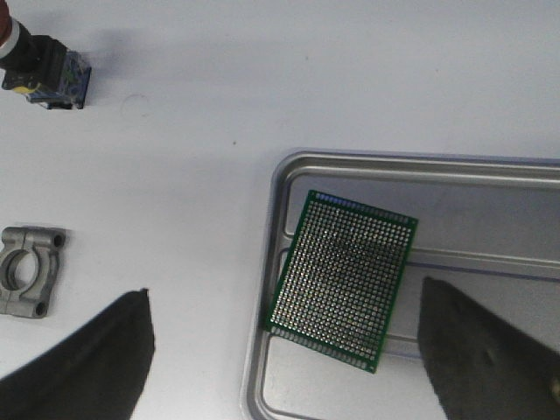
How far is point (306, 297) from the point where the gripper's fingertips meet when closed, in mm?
108

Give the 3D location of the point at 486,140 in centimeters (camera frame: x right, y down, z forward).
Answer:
(10.5, -3.1, 22.4)

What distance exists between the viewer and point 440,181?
22.2cm

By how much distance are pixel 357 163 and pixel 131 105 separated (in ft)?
0.502

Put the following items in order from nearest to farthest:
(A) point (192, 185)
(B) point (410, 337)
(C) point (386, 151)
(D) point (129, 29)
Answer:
1. (B) point (410, 337)
2. (C) point (386, 151)
3. (A) point (192, 185)
4. (D) point (129, 29)

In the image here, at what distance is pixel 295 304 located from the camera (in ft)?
0.734

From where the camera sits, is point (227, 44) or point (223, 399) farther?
point (227, 44)

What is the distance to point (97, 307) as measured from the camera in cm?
25.2

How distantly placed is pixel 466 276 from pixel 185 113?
0.187 meters

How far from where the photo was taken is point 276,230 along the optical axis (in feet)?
0.774

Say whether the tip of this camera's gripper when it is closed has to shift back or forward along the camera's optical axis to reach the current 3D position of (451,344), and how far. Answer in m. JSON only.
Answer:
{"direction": "back", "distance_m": 0.019}

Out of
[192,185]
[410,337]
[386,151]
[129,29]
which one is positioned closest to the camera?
[410,337]

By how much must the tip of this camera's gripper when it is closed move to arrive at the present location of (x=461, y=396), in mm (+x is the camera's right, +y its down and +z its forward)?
(38, 11, -23)

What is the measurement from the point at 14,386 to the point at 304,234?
0.554 feet

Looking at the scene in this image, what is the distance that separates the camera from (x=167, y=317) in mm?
241

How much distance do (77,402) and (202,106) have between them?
214mm

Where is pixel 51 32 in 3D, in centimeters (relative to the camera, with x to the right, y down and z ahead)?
(-16.6, -12.0, 31.0)

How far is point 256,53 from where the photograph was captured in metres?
0.269

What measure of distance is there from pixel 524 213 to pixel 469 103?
64mm

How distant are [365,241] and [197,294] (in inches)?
3.85

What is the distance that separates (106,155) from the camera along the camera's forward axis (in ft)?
0.905

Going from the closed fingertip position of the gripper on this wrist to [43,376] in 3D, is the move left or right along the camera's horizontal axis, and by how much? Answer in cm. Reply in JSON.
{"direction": "left", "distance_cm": 4.3}

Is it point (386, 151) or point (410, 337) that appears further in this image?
point (386, 151)

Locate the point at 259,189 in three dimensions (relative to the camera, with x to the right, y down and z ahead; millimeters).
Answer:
(-14, -7, 247)

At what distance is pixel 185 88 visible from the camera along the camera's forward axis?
274 mm

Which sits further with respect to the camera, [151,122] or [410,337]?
[151,122]

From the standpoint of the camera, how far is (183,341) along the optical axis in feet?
0.775
